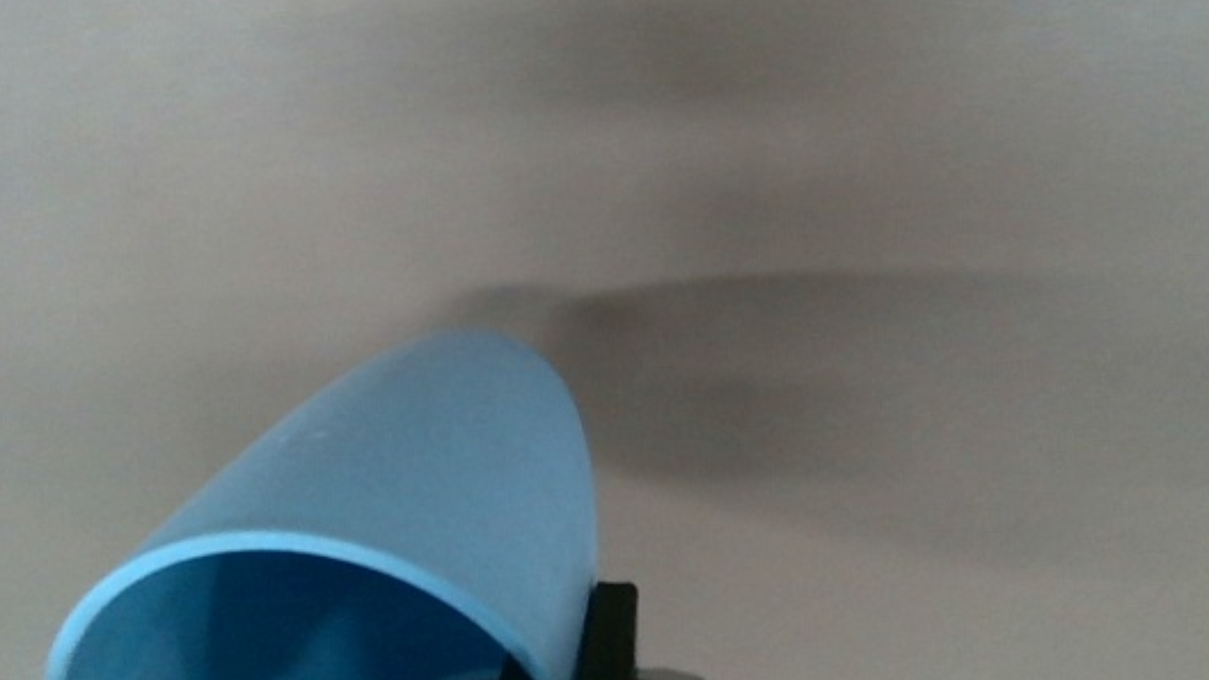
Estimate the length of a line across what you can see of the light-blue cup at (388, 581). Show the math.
Actual size ≈ 6.6 cm
Opposite edges: (129, 561), (588, 597)
Size in pixels = sqrt((588 - 129)^2 + (597 - 561)^2) = 460 px
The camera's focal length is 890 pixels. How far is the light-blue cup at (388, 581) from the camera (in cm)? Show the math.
Distance from the camera = focal length * actual size / size in pixels = 890 * 6.6 / 460 = 12.8 cm
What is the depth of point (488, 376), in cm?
17.7
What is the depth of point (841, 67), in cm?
20.3
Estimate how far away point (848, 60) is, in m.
0.202
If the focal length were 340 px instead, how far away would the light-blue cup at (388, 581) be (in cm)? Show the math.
Distance from the camera = focal length * actual size / size in pixels = 340 * 6.6 / 460 = 4.9 cm
